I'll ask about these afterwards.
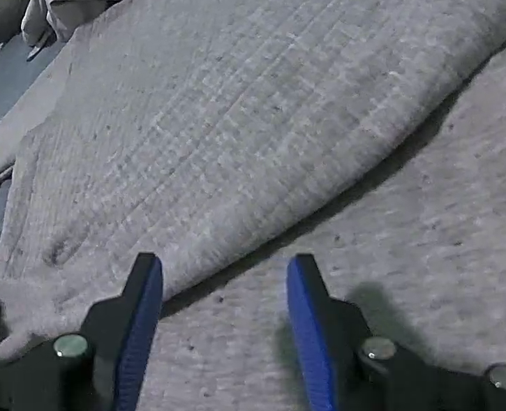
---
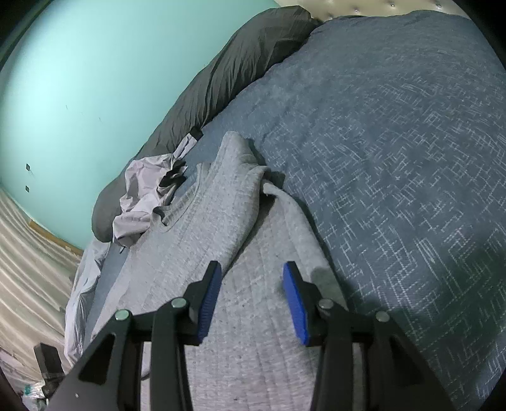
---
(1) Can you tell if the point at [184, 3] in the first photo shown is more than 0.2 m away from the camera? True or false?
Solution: true
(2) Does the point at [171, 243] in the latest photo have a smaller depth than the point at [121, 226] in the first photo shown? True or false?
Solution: false
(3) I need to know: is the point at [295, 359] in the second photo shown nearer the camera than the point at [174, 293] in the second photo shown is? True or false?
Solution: true
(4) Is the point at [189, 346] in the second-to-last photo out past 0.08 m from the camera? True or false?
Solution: true
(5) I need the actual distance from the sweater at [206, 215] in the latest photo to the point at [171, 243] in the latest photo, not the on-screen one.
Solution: approx. 0.11 m
